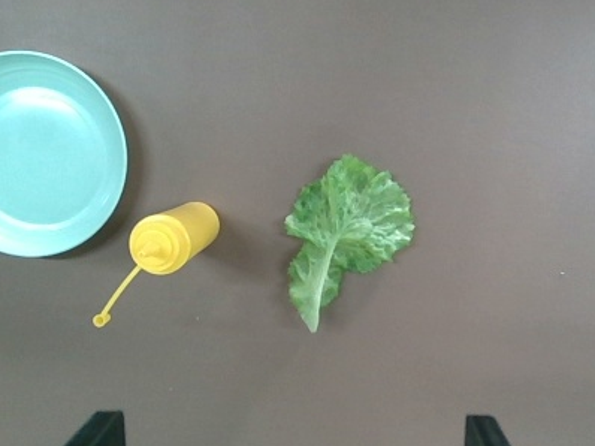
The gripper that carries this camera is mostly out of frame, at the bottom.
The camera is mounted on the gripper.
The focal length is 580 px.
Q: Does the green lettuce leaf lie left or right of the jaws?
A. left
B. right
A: B
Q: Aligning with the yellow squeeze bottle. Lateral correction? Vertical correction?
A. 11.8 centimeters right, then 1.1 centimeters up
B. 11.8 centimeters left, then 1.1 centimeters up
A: B
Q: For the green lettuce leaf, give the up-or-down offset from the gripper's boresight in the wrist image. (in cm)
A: 0.8 centimeters up
